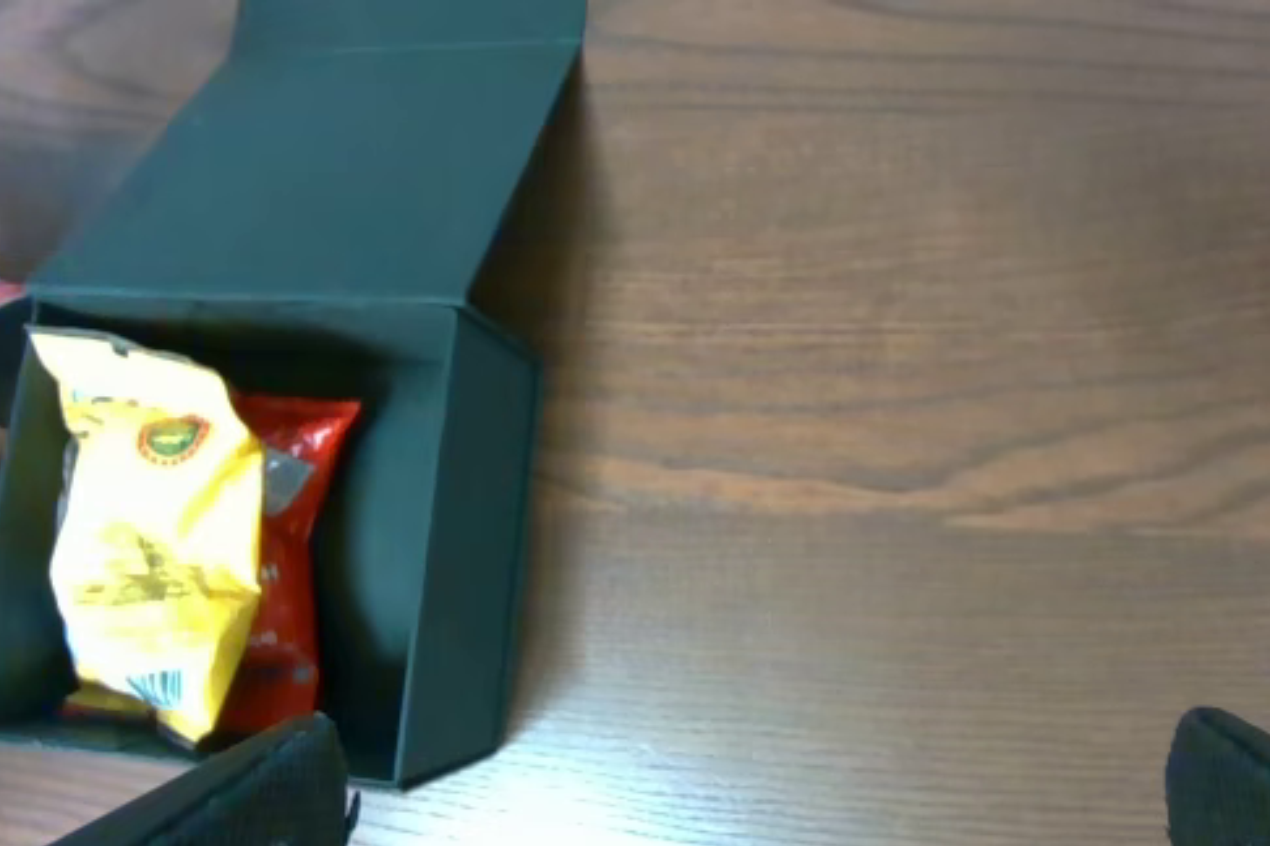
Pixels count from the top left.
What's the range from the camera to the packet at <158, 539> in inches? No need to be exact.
13 in.
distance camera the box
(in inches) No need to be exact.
14 in.
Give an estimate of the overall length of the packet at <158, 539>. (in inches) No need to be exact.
6 in.
